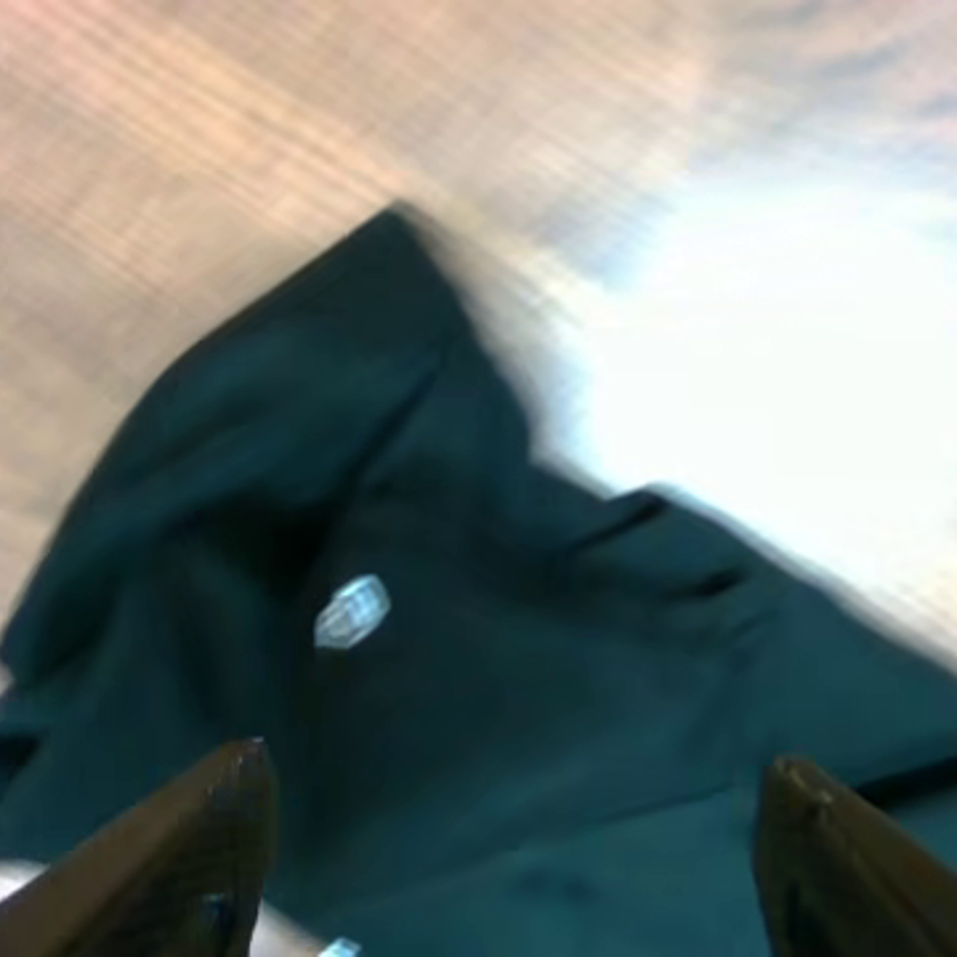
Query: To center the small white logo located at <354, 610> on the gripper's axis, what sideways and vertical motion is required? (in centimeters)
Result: left by 5.5, then down by 9.5
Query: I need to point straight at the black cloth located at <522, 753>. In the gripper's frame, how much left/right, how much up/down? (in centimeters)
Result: right by 0.1, then down by 14.3
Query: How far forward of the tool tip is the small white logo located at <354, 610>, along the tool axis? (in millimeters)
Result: 171
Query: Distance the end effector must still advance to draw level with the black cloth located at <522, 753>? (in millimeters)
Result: 155
